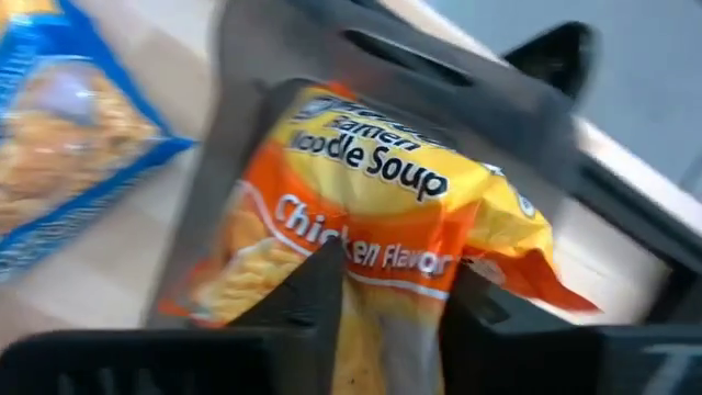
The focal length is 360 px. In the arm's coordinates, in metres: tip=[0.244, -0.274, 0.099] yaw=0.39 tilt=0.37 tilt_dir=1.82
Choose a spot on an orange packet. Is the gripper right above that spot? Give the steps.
Orange packet: pixel (373, 252)
Going straight down, the gripper lands at: (383, 256)
Offset right in the picture ≈ -0.006 m
Offset up in the picture ≈ 0.004 m
Picture right, in the arm's axes = (cos(yaw), sin(yaw)) = (cos(0.39), sin(0.39)) = (0.925, 0.380)
Picture up, in the arm's axes = (-sin(yaw), cos(yaw)) = (-0.380, 0.925)
Move = offset right · picture right + offset up · picture up = -0.006 · (0.925, 0.380) + 0.004 · (-0.380, 0.925) = (-0.007, 0.001) m
Target = tip + move = (0.244, -0.274) + (-0.007, 0.001) = (0.237, -0.273) m
Length of the move = √((-0.007)² + 0.001²) = 0.007 m
Lined up (within 0.02 m)? 0.007 < 0.02, so yes
